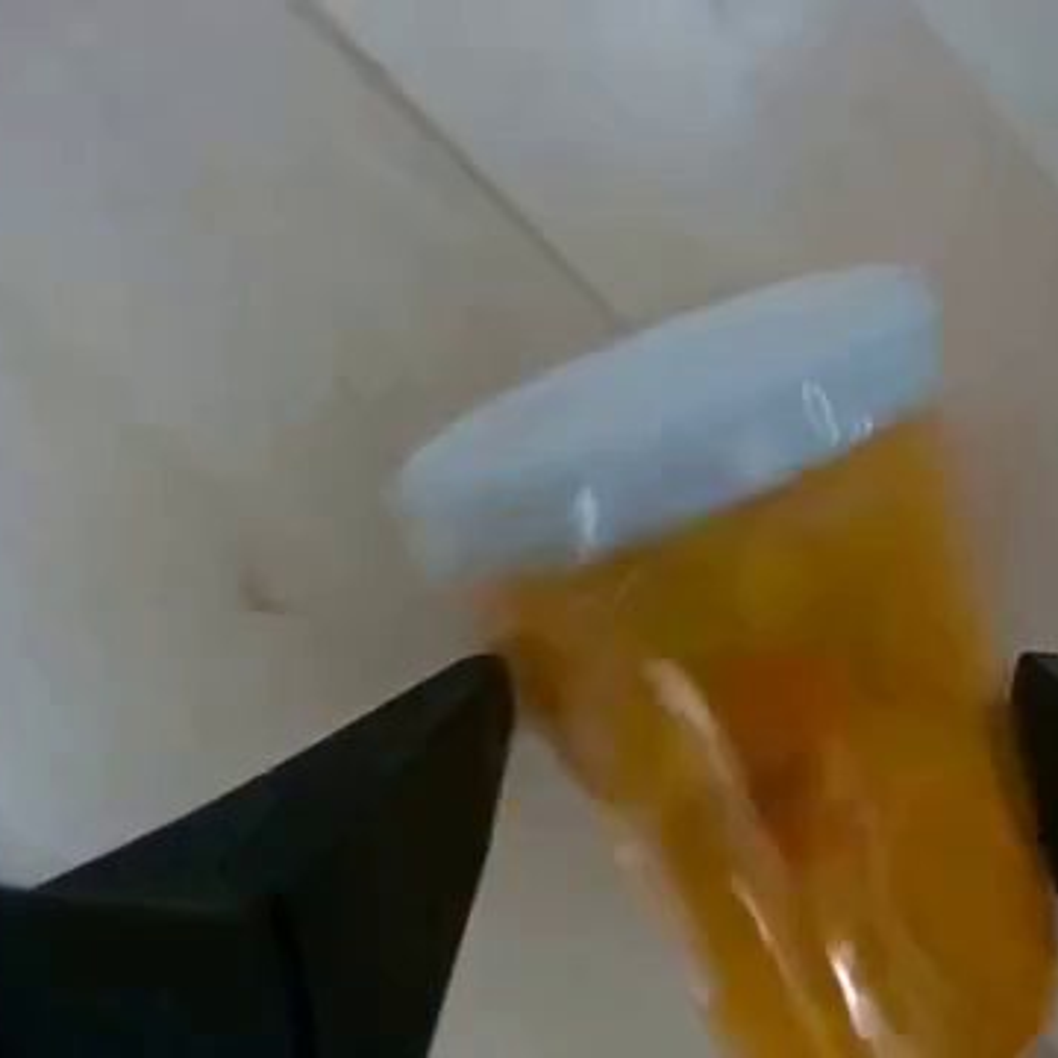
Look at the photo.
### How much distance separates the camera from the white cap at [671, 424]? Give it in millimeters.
93mm

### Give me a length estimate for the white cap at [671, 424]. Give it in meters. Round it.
0.06m

